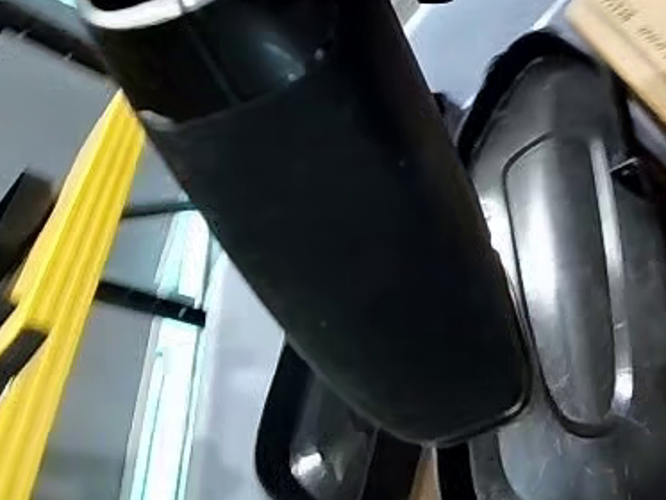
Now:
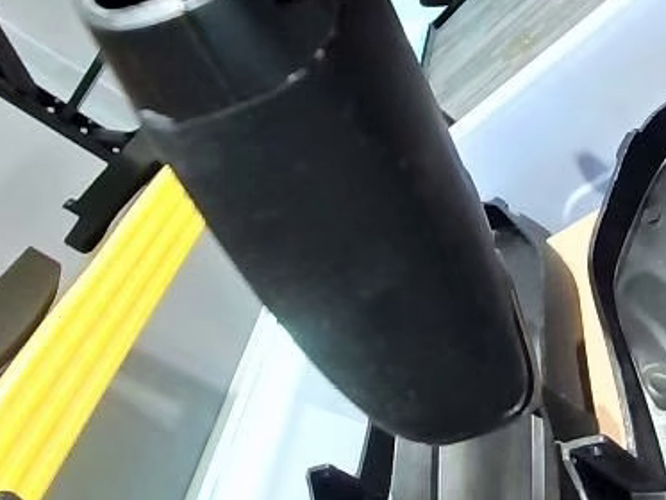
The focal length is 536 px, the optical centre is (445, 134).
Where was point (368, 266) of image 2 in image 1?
on the gripper
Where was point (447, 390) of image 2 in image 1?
on the gripper
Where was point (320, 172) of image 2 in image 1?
on the gripper
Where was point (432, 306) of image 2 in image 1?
on the gripper
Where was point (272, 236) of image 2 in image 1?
on the gripper
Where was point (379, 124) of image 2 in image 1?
on the gripper
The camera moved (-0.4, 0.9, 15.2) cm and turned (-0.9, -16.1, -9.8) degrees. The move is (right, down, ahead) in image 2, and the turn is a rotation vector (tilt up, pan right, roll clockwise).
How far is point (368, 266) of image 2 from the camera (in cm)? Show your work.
In image 1: it moves with the camera, so can't triangulate
Depth: about 7.4 cm
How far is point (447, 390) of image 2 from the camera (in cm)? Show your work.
In image 1: it moves with the camera, so can't triangulate
Depth: about 8.8 cm
